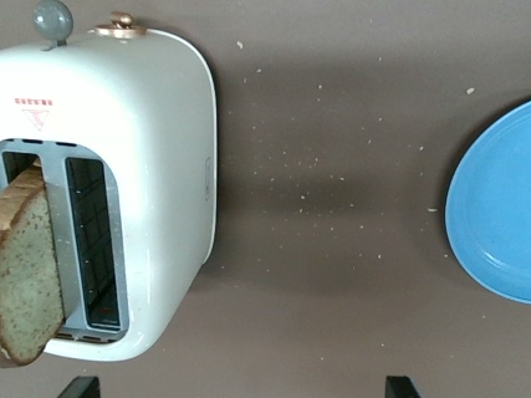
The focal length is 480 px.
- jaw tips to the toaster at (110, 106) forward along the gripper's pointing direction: 12.0 centimeters
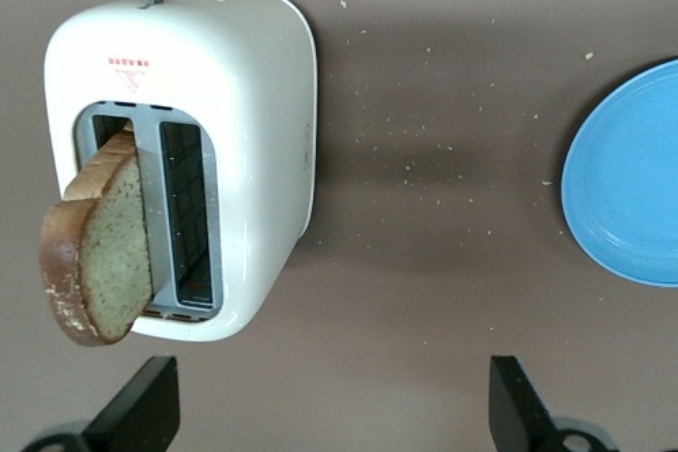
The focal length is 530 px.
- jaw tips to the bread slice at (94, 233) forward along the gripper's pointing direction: 10.9 centimeters
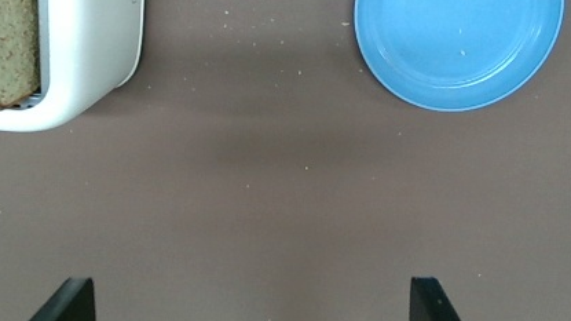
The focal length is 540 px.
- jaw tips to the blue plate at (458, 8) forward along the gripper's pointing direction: 36.8 centimeters
